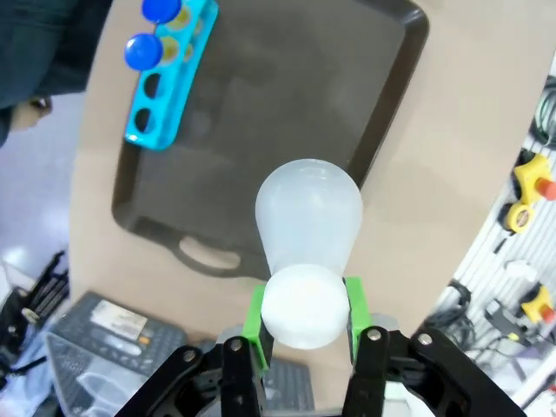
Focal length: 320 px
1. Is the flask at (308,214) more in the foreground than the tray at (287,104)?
Yep.
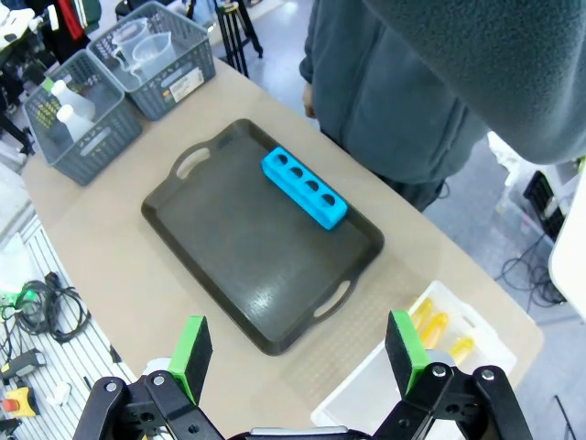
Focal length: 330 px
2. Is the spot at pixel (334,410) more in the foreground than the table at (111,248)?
Yep.
